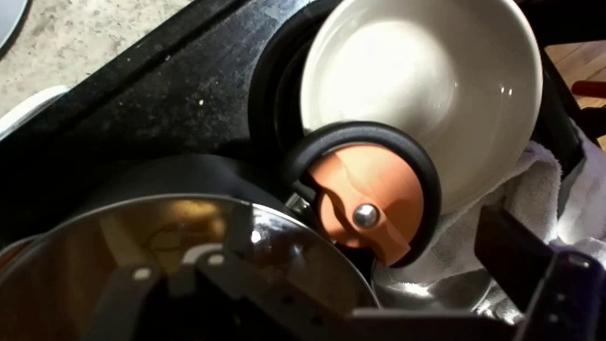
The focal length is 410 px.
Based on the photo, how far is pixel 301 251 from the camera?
0.674 feet

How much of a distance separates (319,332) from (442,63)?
284 millimetres

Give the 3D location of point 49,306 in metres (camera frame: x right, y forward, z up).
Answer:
(-0.121, 0.192, -0.065)

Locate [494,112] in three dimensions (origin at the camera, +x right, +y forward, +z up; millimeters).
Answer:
(135, 298, 41)

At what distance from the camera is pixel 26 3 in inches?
12.99

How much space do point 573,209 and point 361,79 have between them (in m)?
0.227

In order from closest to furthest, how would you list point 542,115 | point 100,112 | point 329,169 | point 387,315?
1. point 387,315
2. point 329,169
3. point 100,112
4. point 542,115

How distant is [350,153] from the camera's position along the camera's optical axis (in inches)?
7.50

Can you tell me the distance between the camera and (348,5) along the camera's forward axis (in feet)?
0.804

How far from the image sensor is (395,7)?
0.286 m

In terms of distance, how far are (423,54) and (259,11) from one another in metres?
0.132

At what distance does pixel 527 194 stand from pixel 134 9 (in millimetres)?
351

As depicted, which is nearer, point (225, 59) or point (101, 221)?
point (101, 221)

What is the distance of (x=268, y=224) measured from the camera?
199mm

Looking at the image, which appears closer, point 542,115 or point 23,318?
point 23,318

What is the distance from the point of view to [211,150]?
0.342m

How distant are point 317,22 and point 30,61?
243 mm

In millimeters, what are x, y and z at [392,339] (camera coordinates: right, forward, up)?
(19, 87, -35)

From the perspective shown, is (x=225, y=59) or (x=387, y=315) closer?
(x=387, y=315)

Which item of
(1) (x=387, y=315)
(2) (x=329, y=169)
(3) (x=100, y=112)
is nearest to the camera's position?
(1) (x=387, y=315)

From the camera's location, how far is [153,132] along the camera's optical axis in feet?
1.098

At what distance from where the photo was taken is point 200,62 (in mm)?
329

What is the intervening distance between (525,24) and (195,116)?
240 mm
